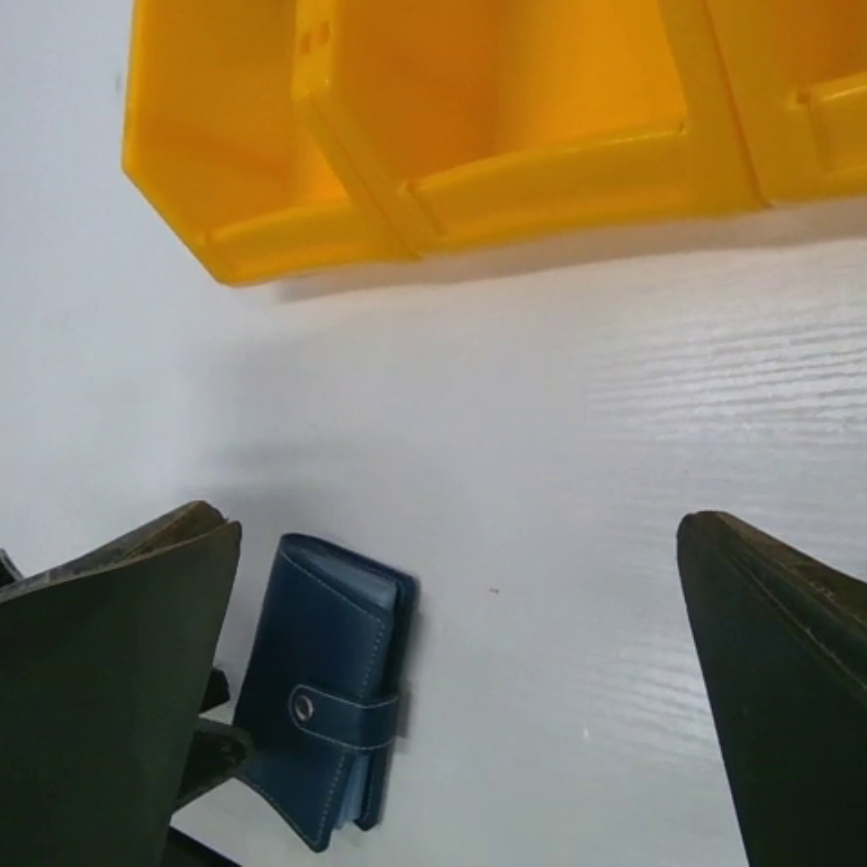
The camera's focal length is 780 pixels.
How far ahead along the tool axis is the card holder located at (x=316, y=712) from the TCP in cm? 2.9 centimetres from the fingertips.
How far do the fingertips need to slide left or right to match up with the card holder located at (x=316, y=712) in cm? From here, 5.6 centimetres to the left.
